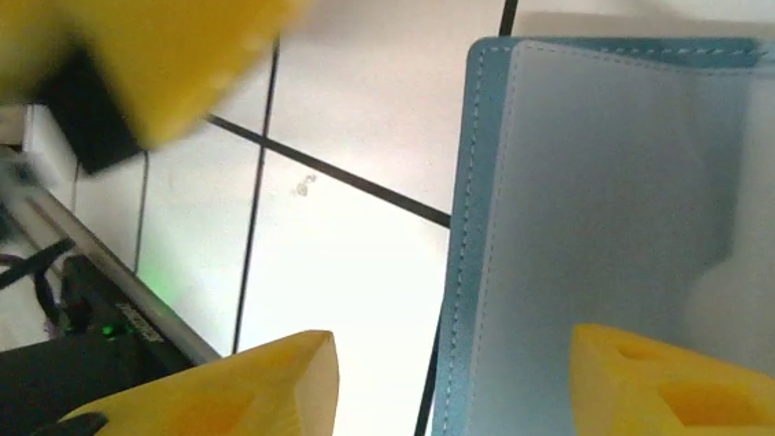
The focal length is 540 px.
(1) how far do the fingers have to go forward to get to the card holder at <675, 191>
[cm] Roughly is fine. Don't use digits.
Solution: three centimetres
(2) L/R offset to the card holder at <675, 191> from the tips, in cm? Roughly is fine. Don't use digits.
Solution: right by five centimetres
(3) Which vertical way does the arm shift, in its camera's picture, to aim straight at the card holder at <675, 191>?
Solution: up
